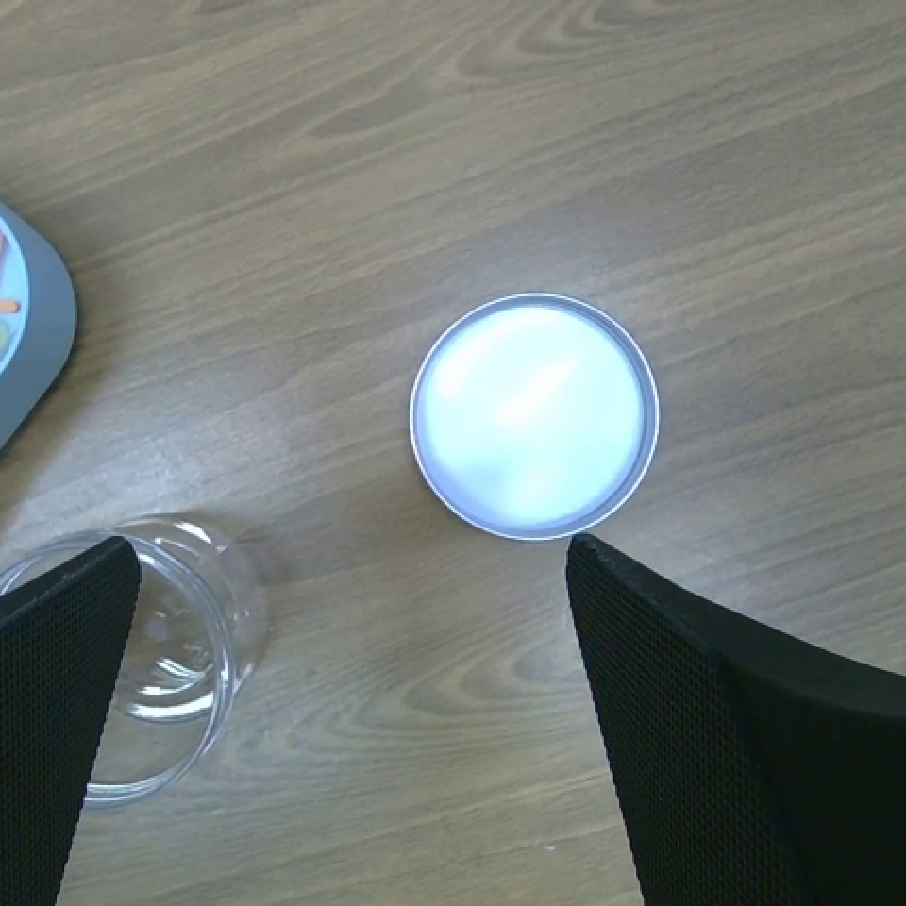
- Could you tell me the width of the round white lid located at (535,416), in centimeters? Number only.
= 8.7
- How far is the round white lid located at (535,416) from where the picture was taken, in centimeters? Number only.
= 26.6
